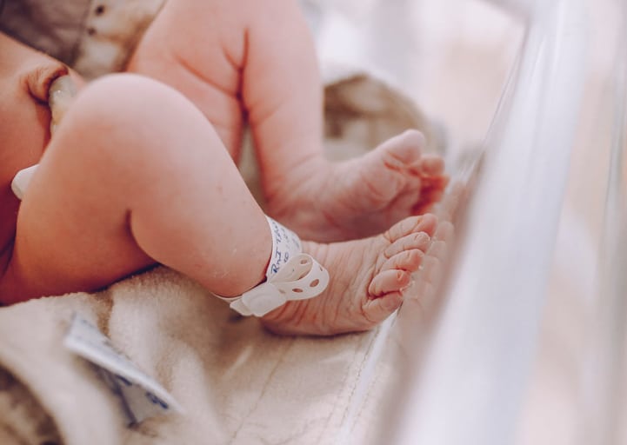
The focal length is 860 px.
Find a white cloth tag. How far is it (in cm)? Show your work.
Position in the image: (120, 374)
Endpoints: (70, 326), (161, 414)
Size in the image = sqrt((161 - 70)^2 + (414 - 326)^2) = 127 px
True size: about 5.0 cm
Depth = focal length * true size / size in the image = 860 * 5.0 / 127 = 33.9 cm
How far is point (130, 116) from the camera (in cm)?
34.4
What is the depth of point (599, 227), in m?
0.340
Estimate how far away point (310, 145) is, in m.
0.465
